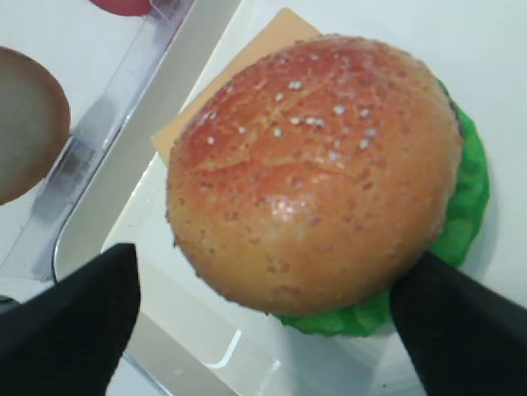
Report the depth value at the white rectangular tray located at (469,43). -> 0.191 meters.
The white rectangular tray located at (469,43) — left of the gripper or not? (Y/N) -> N.
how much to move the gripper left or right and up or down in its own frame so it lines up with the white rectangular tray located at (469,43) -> Right by 0.097 meters and up by 0.060 meters.
